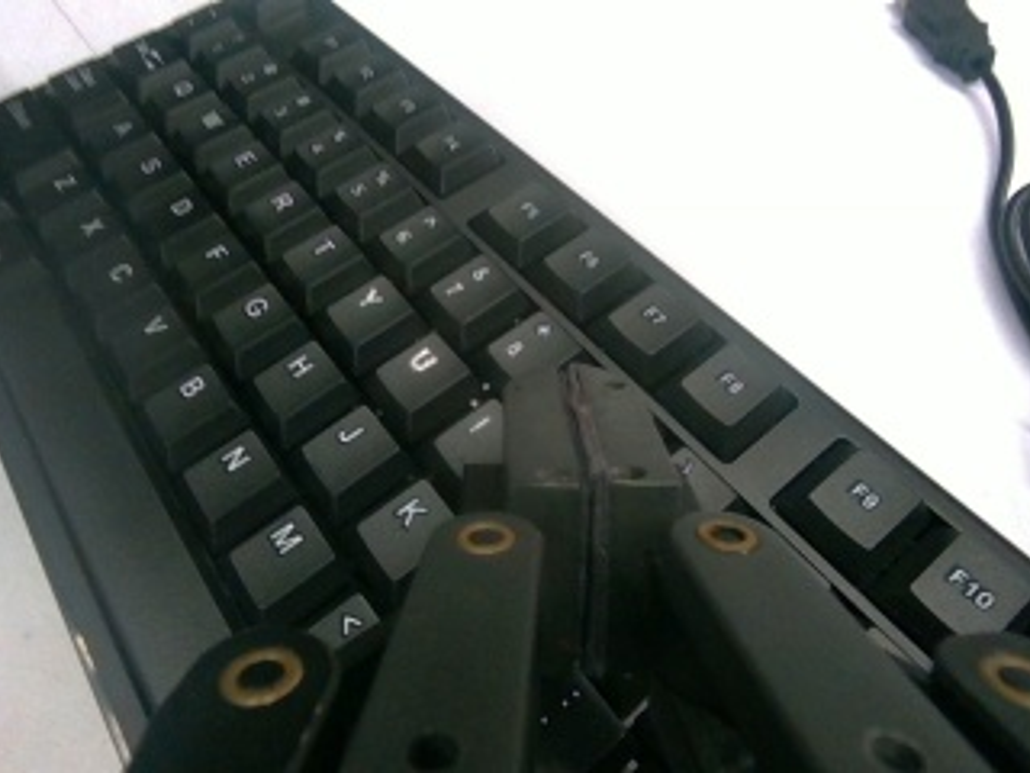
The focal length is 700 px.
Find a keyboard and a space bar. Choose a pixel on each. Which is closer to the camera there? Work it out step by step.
Keyboard: at (262, 265), depth ≈ 15.4 cm
Space bar: at (149, 587), depth ≈ 11.5 cm
Compare the depths: 11.5 < 15.4
Closer to the camera: space bar
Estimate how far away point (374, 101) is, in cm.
17.7
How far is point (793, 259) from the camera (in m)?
0.168
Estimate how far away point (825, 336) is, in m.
0.156
